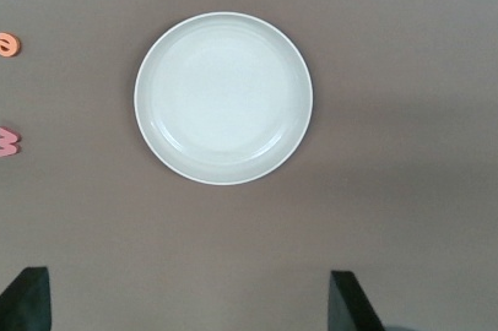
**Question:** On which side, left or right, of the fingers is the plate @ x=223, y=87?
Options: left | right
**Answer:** right

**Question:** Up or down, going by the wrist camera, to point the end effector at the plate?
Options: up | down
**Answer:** up

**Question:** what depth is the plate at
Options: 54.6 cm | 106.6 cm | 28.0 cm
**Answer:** 54.6 cm

